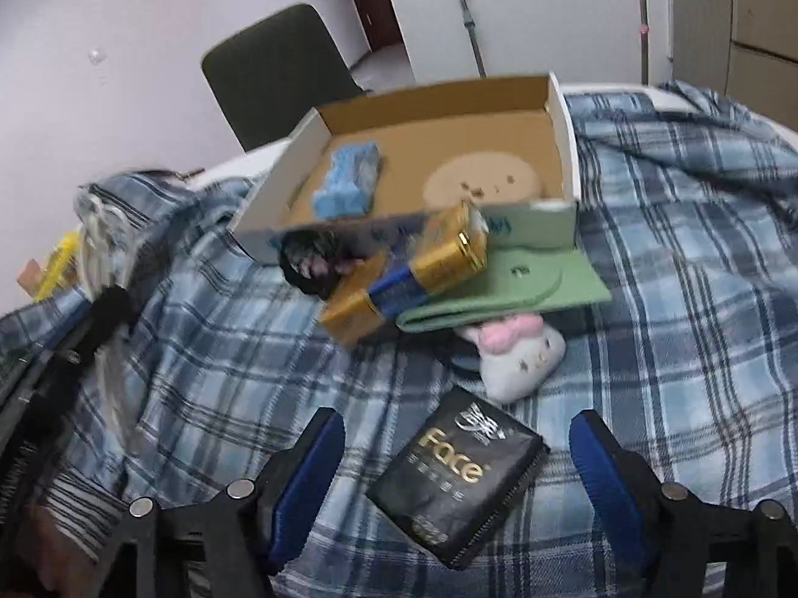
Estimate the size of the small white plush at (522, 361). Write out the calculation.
Real size ≈ 3.4 cm
Endpoints: (503, 319), (535, 389)
Size in the image = √((535 − 503)² + (389 − 319)²) = 77 px
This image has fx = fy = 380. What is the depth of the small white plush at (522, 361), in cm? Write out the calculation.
Depth = focal length × real size ÷ size in the image = 380 × 3.4 ÷ 77 = 16.8 cm
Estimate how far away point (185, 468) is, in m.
0.177
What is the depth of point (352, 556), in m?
0.139
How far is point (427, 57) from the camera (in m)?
1.124
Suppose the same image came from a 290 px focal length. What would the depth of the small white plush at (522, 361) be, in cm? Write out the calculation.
Depth = focal length × real size ÷ size in the image = 290 × 3.4 ÷ 77 = 12.8 cm
